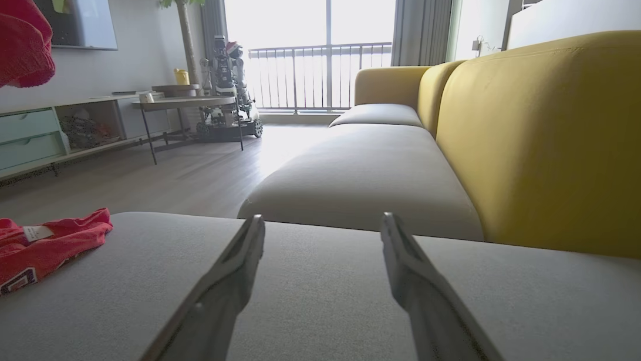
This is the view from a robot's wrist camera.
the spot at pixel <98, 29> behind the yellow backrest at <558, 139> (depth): 175.2 centimetres.
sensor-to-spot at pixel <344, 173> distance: 76.9 centimetres.
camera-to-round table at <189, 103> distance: 217.5 centimetres.
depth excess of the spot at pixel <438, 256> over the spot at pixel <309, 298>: 8.2 centimetres.
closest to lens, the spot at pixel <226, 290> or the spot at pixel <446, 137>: The spot at pixel <226, 290>.
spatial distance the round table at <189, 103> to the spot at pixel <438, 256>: 222.8 centimetres.
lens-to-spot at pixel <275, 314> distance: 29.3 centimetres.
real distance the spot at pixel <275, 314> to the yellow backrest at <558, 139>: 48.6 centimetres.
